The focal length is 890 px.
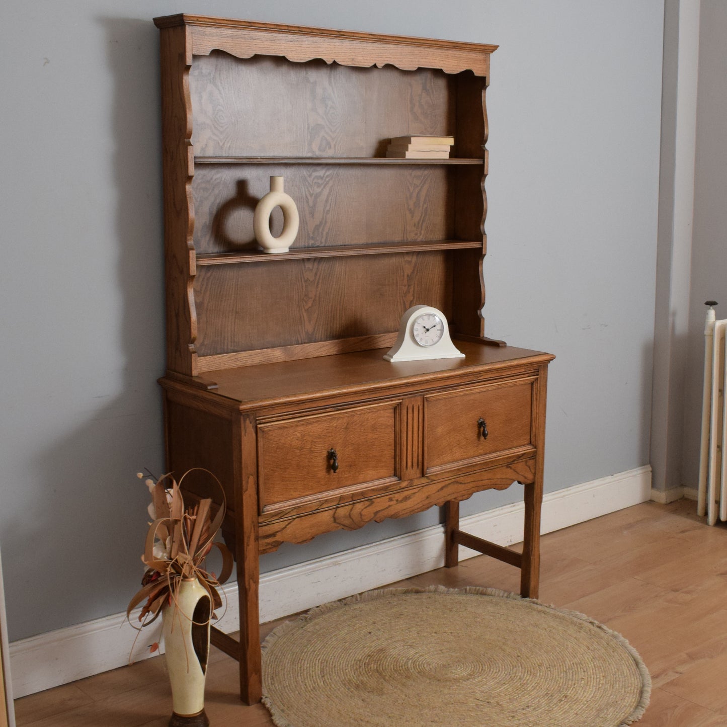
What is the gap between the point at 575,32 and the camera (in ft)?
11.7

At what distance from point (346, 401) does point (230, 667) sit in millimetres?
915

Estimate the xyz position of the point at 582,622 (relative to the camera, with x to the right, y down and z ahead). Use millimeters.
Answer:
(731, 865, 2975)

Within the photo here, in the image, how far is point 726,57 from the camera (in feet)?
12.5

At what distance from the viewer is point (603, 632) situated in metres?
2.90

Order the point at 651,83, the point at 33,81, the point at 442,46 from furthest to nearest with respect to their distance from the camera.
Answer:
1. the point at 651,83
2. the point at 442,46
3. the point at 33,81

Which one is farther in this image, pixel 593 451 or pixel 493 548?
pixel 593 451

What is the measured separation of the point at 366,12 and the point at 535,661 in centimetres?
215

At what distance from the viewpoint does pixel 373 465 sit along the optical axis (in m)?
2.65

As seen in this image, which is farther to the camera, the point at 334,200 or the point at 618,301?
the point at 618,301

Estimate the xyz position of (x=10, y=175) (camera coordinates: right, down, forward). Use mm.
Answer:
(-929, -496, 2348)

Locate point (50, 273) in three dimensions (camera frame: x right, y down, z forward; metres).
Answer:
(-0.86, -0.25, 2.45)

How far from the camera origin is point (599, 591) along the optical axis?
10.6 feet

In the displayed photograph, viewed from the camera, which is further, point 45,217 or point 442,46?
point 442,46

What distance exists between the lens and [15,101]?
7.63 feet

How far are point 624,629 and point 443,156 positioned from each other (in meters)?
1.69

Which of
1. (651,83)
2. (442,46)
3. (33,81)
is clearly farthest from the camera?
(651,83)

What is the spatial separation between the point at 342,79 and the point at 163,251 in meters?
0.83

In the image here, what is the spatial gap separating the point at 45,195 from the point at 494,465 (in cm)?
161

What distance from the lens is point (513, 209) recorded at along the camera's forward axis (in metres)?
3.48

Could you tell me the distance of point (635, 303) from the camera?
4.02m

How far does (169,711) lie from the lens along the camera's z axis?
2.47 meters

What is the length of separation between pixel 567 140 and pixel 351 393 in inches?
66.8
